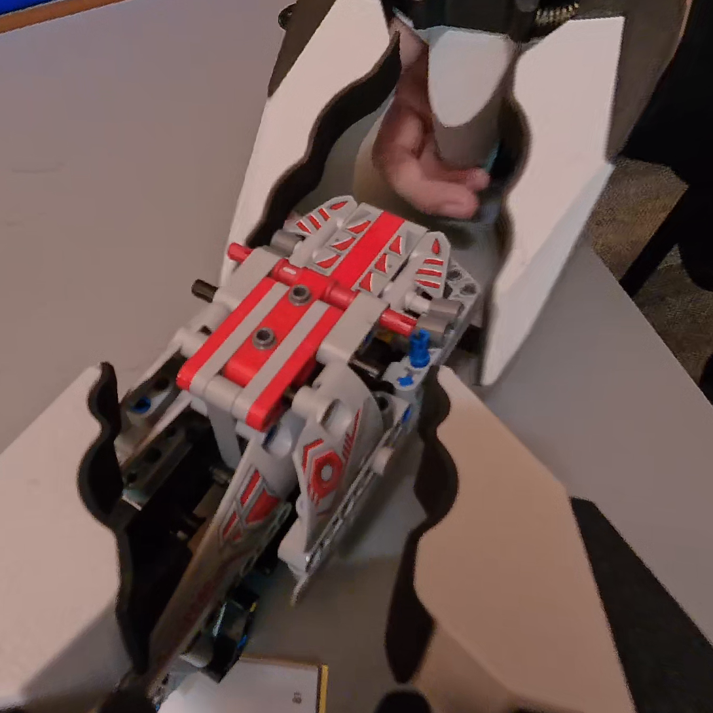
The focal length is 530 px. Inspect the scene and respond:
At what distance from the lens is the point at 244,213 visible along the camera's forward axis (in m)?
0.171

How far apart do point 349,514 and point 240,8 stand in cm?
36.7

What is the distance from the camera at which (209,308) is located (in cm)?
13.5

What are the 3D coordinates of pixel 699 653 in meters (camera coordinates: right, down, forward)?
(0.042, 0.038, 0.070)

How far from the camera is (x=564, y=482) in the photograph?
20.8cm

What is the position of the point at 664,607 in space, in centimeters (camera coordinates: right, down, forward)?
(4.1, 3.5, 7.6)

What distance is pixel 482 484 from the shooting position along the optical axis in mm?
96

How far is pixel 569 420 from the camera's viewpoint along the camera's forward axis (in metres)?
0.222

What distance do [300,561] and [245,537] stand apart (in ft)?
0.048

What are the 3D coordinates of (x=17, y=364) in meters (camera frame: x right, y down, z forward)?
(-0.156, 0.004, 0.221)

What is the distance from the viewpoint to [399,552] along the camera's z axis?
0.188 metres

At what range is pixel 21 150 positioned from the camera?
11.77 inches

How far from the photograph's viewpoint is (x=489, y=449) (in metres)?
0.106

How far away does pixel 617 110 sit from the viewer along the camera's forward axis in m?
0.161
